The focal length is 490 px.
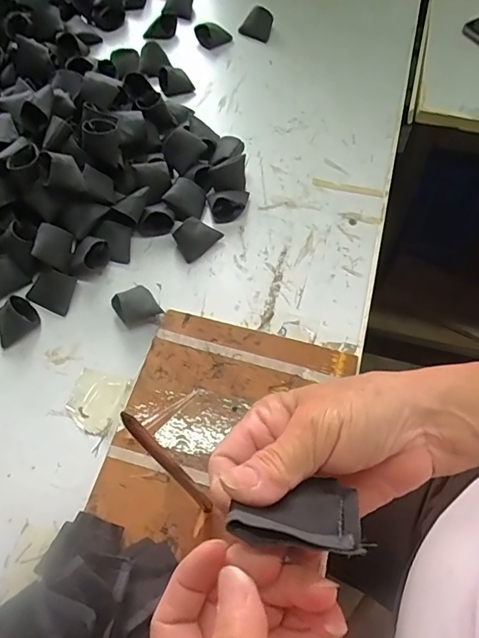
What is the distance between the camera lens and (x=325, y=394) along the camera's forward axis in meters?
0.236

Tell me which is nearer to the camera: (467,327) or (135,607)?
(135,607)

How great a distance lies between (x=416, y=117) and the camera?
0.591m

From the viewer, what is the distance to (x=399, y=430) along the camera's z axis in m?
0.225

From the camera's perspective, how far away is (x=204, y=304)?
46.8 centimetres

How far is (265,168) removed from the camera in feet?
1.804

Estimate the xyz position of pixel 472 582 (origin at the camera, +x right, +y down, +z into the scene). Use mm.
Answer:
(152, 172, 322)

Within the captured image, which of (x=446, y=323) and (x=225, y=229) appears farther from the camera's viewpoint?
(x=446, y=323)

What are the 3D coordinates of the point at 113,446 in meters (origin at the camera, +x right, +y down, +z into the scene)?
(-0.102, 0.102, 0.398)

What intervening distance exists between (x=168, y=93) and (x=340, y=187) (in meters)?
0.249

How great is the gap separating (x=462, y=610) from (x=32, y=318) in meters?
0.407

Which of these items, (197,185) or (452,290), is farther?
(452,290)

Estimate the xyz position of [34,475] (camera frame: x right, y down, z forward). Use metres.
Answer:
(-0.165, 0.126, 0.398)

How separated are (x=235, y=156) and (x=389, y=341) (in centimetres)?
78.4

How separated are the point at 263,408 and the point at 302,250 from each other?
276 millimetres

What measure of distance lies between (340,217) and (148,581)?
0.377 m

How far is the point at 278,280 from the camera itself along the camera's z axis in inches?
18.99

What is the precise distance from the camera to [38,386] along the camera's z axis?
1.425ft

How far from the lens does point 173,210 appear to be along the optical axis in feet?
1.649

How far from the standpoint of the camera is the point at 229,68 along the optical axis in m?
0.633

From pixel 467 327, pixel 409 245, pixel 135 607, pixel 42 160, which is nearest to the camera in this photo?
pixel 135 607

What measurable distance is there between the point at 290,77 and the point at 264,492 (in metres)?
0.567

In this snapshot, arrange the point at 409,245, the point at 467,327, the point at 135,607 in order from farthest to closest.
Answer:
the point at 467,327 > the point at 409,245 > the point at 135,607
